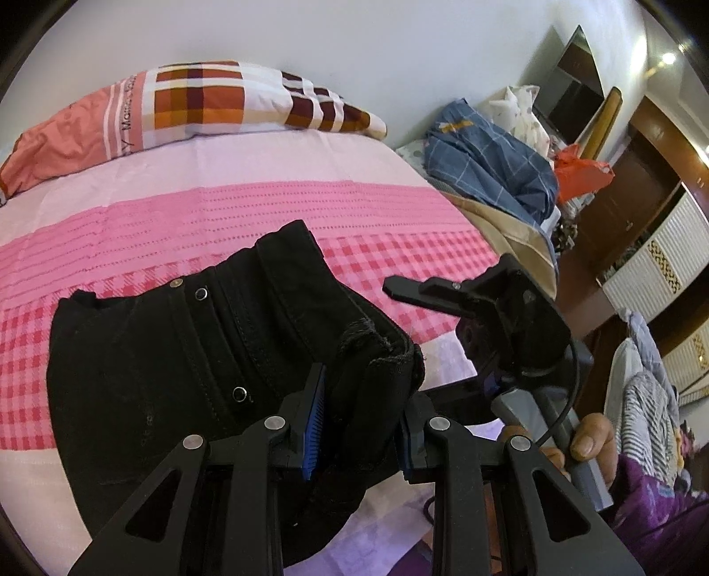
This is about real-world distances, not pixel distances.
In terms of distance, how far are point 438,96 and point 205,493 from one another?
101.2 cm

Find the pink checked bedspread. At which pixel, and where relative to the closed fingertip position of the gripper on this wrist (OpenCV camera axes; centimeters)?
[222,213], offset (-16.2, -13.8, 16.0)

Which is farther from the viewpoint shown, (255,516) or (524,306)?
(524,306)

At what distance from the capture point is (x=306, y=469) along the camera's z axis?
0.06 metres

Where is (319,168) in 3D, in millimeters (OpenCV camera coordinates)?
(-61, -220, 420)

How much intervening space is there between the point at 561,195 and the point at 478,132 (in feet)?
1.51

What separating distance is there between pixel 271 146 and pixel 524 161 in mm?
688

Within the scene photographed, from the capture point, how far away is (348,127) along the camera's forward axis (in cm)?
54.0

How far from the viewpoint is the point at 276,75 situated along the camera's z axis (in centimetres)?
41.4

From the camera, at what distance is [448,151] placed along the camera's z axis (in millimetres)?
691

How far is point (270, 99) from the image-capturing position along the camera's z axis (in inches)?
15.65

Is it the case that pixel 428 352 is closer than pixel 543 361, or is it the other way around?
pixel 543 361

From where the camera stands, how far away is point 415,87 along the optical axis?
62.9cm

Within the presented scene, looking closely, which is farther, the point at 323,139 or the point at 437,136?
the point at 437,136

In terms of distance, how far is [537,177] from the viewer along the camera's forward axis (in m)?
0.58

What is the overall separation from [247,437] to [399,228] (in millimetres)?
370

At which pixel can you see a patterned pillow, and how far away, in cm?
[200,107], 31.8 cm

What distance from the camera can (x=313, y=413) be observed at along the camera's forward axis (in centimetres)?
8.1

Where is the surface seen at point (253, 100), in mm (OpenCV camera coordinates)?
(-188, -365, 375)
